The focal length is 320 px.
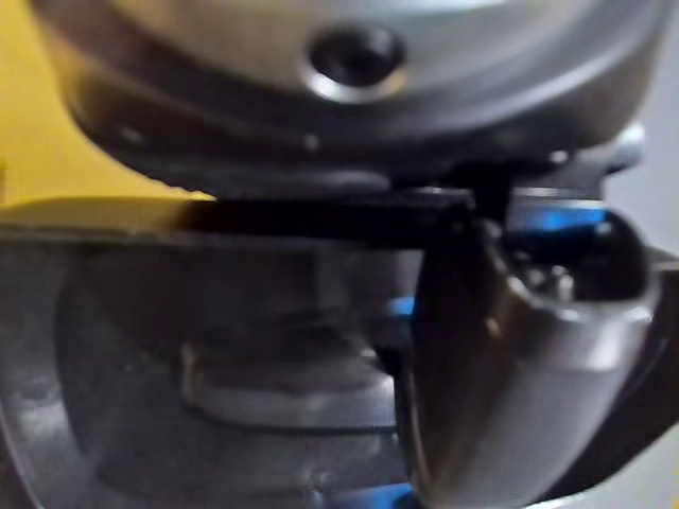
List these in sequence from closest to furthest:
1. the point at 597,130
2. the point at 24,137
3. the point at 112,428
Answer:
the point at 597,130 → the point at 24,137 → the point at 112,428

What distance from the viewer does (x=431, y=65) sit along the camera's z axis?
0.142ft

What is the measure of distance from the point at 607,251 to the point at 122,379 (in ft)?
0.511

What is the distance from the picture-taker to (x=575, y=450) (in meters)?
0.062

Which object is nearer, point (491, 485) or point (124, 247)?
point (491, 485)

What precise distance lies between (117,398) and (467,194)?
14.7 cm

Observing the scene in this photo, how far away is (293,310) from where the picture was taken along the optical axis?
0.118 meters

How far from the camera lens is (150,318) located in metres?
0.116

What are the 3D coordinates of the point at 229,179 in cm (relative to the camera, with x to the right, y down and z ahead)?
(-2.3, -1.7, 5.9)

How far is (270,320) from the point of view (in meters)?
0.121

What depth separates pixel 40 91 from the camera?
99 millimetres

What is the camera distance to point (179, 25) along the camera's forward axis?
0.036 metres

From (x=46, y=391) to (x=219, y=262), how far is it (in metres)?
0.080

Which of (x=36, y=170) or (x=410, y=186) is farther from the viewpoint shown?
(x=36, y=170)

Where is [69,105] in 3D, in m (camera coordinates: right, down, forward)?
(-0.055, -0.033, 0.060)

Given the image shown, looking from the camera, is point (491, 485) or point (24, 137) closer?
point (491, 485)

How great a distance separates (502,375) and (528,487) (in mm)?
41

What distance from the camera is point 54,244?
9.8cm

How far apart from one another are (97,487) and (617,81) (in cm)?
20.7

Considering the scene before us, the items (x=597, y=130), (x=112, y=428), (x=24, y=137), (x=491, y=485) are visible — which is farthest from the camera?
(x=112, y=428)

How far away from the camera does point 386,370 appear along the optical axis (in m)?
0.141

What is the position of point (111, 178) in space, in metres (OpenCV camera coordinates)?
(-0.099, -0.039, 0.129)
